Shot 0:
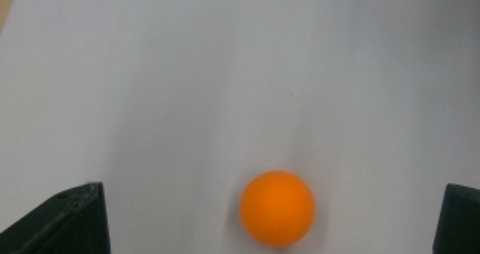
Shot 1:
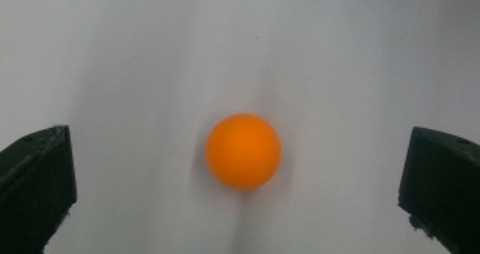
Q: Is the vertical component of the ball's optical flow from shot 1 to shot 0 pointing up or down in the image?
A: down
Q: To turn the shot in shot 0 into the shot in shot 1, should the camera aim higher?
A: no
